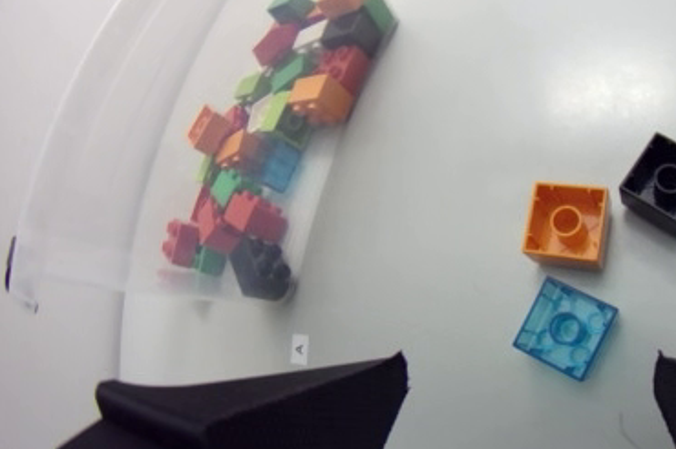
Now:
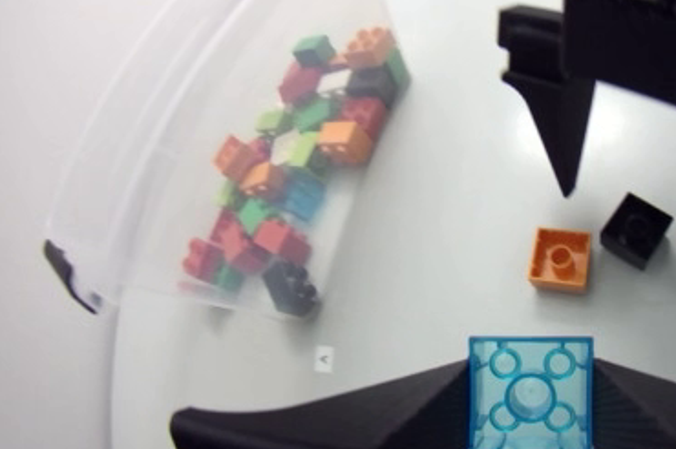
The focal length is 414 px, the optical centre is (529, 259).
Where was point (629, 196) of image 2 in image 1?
[657, 137]
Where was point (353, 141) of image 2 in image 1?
[325, 96]
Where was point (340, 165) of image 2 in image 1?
[317, 126]
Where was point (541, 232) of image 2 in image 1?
[540, 189]
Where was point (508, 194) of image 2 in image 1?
[505, 146]
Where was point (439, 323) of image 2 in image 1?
[421, 307]
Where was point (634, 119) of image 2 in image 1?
[657, 58]
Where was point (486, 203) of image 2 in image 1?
[479, 159]
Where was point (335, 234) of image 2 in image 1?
[312, 205]
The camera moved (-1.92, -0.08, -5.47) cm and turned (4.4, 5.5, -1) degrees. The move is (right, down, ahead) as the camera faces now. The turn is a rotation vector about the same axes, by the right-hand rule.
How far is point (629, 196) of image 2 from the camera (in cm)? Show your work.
Match in image 1: (657, 137)
Lens distortion: too large to triangulate
Depth ≈ 23.6 cm
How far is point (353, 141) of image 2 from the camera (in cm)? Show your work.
Match in image 1: (325, 96)
Lens distortion: too large to triangulate
Depth ≈ 27.4 cm
